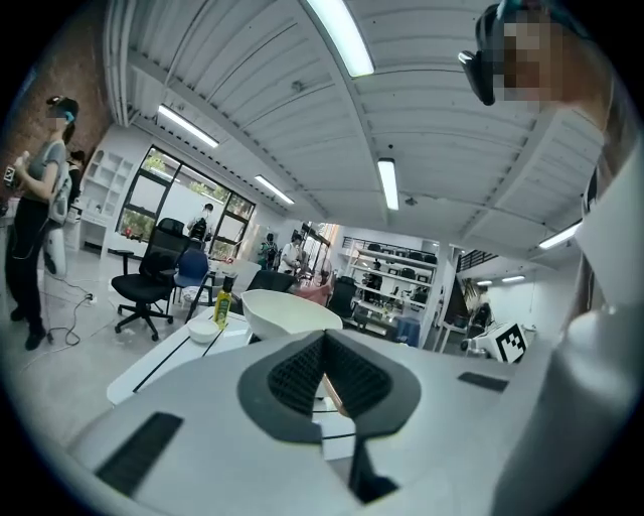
Question: Which one is more in the foreground, pixel 274,281 or the pan located at 286,312?
Answer: The pan located at 286,312

Question: Measure how far the pan located at 286,312 and pixel 229,156 are from each other.
Answer: 3.73 meters

Question: I'm wondering how far pixel 373,293 is from pixel 365,176.
Answer: 2.43 meters

Question: between pixel 365,176 and pixel 375,302 which is further from camera
Answer: Pixel 375,302

Question: How much is the distance from pixel 298,195 to pixel 388,302?
Answer: 3.29 meters

Question: Check whether the distance from the camera to pixel 229,156 exceeds 1 meter.
Answer: Yes

Question: Could you estimate how far pixel 298,195 is from the camera?
Answer: 3.57 meters

Question: Estimate depth: pixel 373,293.
Answer: 3.28 meters

